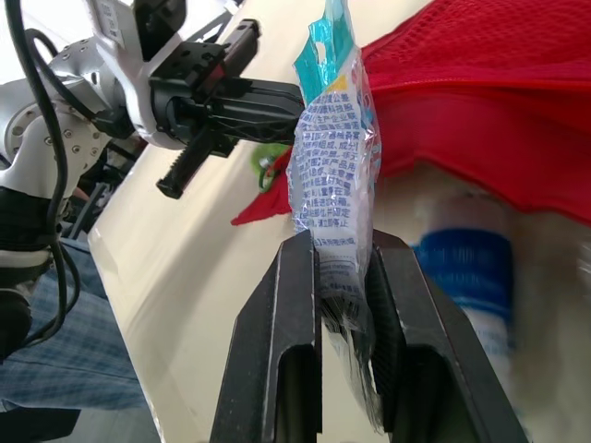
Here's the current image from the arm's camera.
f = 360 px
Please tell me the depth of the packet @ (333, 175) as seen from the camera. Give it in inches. About 3.2 in.
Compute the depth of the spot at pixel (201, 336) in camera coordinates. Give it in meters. The depth is 0.254 m.
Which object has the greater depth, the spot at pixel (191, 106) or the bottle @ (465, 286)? Probably the spot at pixel (191, 106).
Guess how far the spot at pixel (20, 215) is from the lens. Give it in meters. 0.234 m or so.
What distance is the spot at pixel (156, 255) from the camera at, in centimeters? About 36.8 cm.
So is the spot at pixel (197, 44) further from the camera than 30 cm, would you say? no
